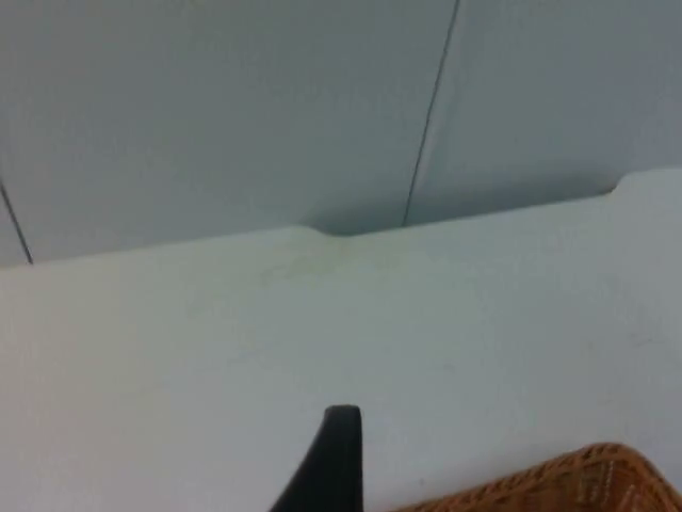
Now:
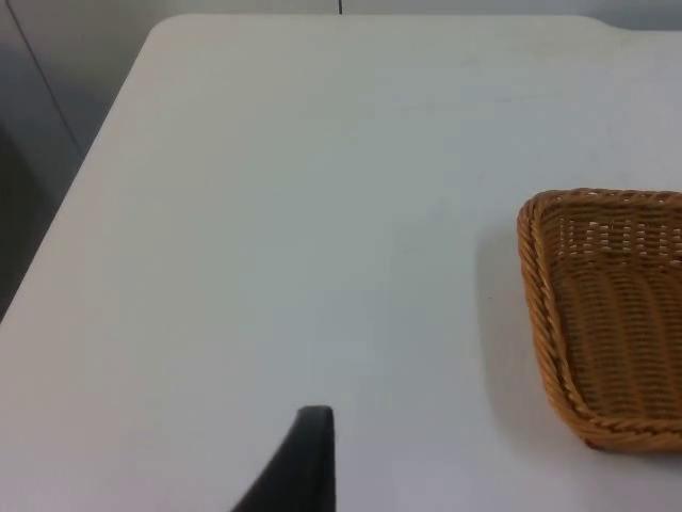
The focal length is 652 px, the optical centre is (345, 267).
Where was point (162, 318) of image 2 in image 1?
out of view
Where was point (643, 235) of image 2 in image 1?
out of view
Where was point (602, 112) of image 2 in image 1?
[341, 345]
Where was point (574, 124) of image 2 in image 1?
[318, 368]
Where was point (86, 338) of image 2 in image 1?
out of view
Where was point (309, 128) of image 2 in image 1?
[21, 450]
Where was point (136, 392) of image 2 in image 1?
out of view
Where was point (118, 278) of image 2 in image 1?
out of view
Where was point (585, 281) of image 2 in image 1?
out of view
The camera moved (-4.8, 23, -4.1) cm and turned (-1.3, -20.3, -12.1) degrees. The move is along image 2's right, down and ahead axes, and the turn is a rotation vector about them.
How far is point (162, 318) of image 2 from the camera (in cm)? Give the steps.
Match in image 1: out of view, so can't triangulate
Depth: about 48.9 cm
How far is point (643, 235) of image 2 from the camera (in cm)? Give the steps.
Match in image 1: out of view, so can't triangulate
Depth: about 49.3 cm
